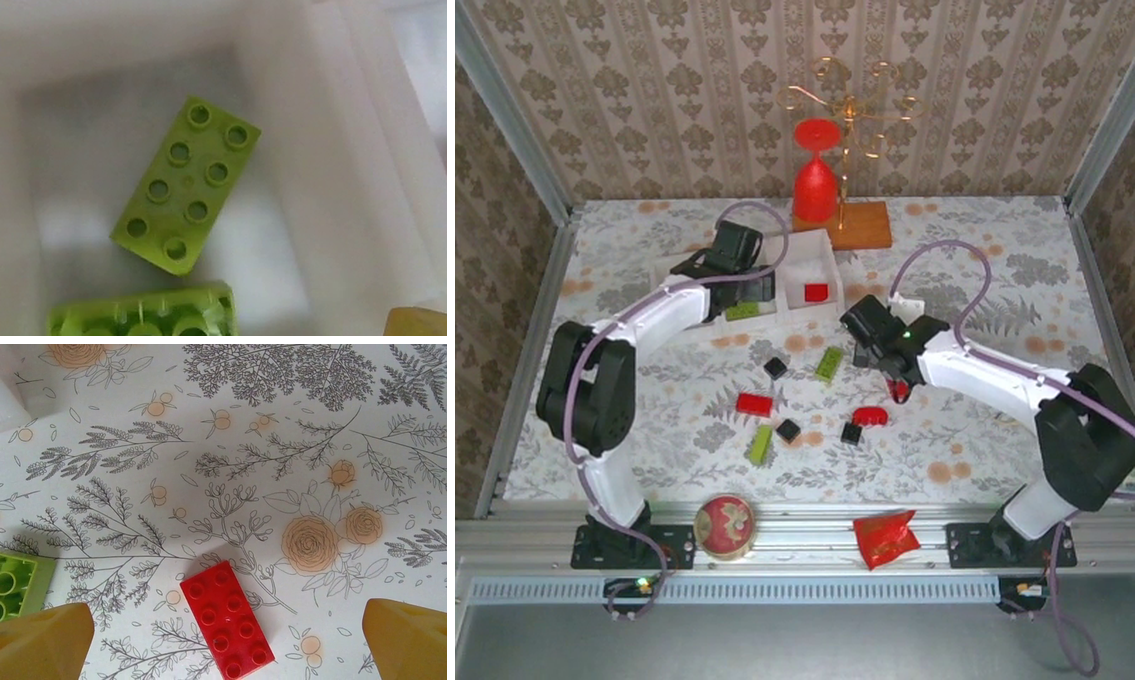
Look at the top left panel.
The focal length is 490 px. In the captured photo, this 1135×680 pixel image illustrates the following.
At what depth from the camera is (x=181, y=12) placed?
17.5 centimetres

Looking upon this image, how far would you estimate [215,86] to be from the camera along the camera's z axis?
212 millimetres

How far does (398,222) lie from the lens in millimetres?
130

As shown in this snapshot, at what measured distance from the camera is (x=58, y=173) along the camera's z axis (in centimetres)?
19.5

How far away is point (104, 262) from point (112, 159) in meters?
0.042

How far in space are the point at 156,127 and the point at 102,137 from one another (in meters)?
0.023

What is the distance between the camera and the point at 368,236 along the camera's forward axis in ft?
0.444

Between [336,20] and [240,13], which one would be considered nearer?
[336,20]

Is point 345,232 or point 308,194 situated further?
point 308,194

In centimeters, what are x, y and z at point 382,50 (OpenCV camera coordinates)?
(4.3, -3.2, 13.9)

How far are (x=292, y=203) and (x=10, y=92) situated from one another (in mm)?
121

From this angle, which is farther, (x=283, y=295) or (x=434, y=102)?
(x=434, y=102)

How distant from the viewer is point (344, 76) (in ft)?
0.451

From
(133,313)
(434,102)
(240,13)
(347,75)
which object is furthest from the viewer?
(434,102)

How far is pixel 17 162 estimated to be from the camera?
178mm

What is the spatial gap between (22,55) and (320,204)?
0.383 ft

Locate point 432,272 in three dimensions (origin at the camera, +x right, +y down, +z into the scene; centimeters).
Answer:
(5.1, 2.5, 12.8)

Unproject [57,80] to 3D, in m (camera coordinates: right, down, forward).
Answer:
(-0.069, -0.036, 0.194)

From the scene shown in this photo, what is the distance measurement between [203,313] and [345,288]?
0.047m

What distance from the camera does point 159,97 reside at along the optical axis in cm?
20.8

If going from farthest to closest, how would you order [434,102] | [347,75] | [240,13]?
[434,102]
[240,13]
[347,75]

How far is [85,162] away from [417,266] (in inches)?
5.05

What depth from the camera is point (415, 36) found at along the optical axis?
0.752 feet
